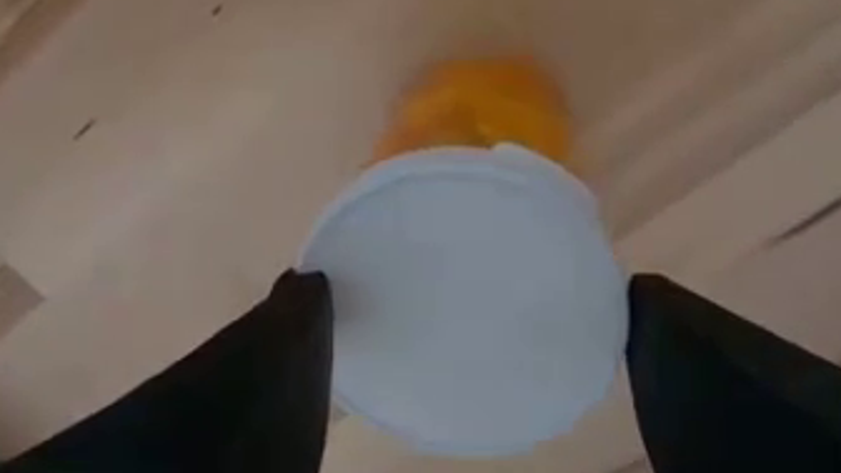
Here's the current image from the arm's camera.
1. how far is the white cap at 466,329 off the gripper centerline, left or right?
4 mm left
